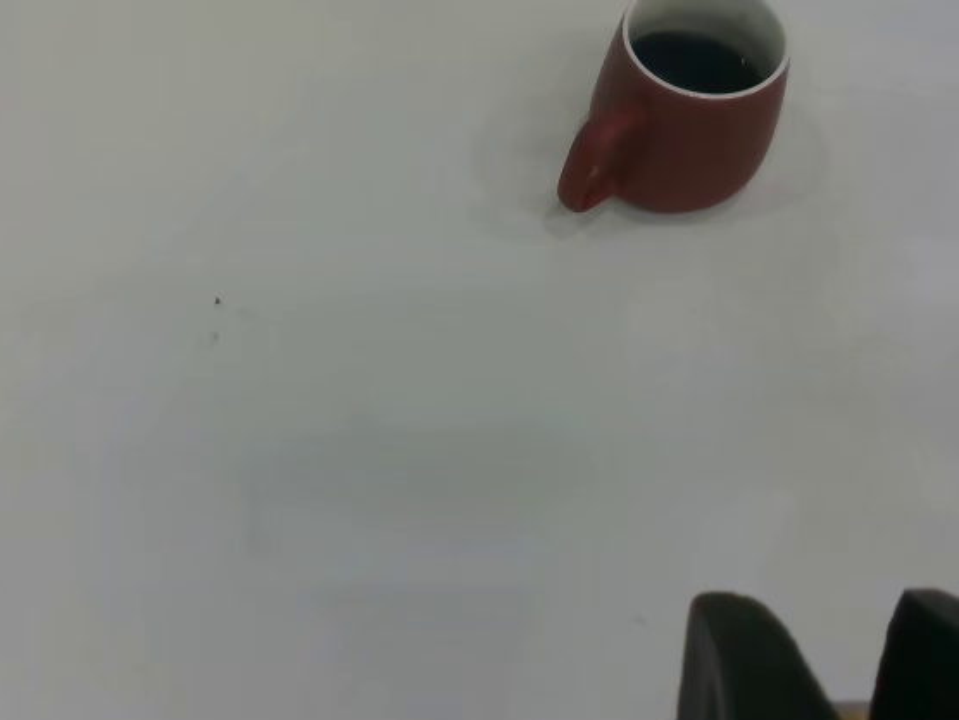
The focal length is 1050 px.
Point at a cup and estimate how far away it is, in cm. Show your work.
Pixel: (692, 111)
Endpoints: (590, 106), (780, 106)
Size in the image = 780 - 590 = 190 px
Real size ≈ 9.1 cm
Distance from the camera = focal length · real size / size in the image = 1050 · 9.1 / 190 = 50.3 cm
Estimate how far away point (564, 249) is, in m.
0.568
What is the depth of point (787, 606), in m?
0.480
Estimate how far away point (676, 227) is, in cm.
57.3
